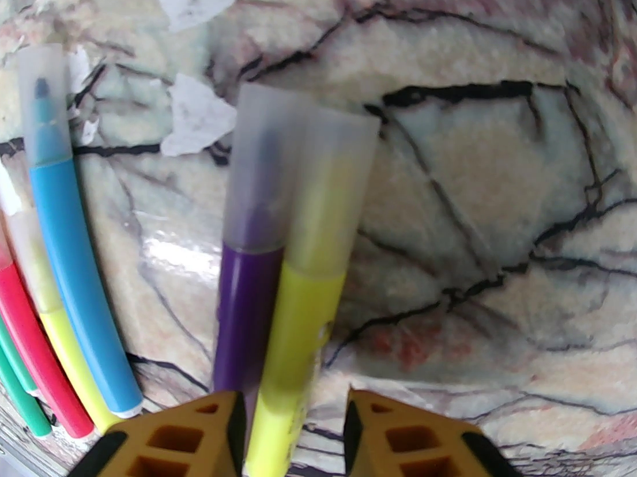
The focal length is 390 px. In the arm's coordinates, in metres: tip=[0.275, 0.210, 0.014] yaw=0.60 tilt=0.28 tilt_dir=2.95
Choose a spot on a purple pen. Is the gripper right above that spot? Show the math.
Purple pen: at (246, 314)
Going straight down, the gripper lands at: (305, 377)
Gap right in the image ≈ -0.015 m
Gap up in the image ≈ 0.017 m
Image right, in the arm's axes = (cos(yaw), sin(yaw)) = (cos(0.60), sin(0.60)) = (0.825, 0.565)
Image up, in the arm's axes = (-sin(yaw), cos(yaw)) = (-0.565, 0.825)
Move = gap right × image right + gap up × image up = -0.015 × (0.825, 0.565) + 0.017 × (-0.565, 0.825) = (-0.022, 0.006) m
Goal = tip + move = (0.275, 0.210) + (-0.022, 0.006) = (0.253, 0.216) m
Length of the move = √((-0.022)² + 0.006²) = 0.023 m
Lined up (within 0.02 m)? 0.023 ≥ 0.02, so no
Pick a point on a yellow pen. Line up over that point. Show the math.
Yellow pen: at (305, 325)
Going straight down, the gripper lands at: (305, 377)
Gap right in the image ≈ 0.000 m
Gap up in the image ≈ 0.017 m
Image right, in the arm's axes = (cos(yaw), sin(yaw)) = (cos(0.60), sin(0.60)) = (0.825, 0.565)
Image up, in the arm's axes = (-sin(yaw), cos(yaw)) = (-0.565, 0.825)
Move = gap right × image right + gap up × image up = 0.000 × (0.825, 0.565) + 0.017 × (-0.565, 0.825) = (-0.010, 0.014) m
Goal = tip + move = (0.275, 0.210) + (-0.010, 0.014) = (0.265, 0.224) m
Length of the move = √((-0.010)² + 0.014²) = 0.017 m
Lined up before moving (within 0.02 m)? 0.017 < 0.02, so yes
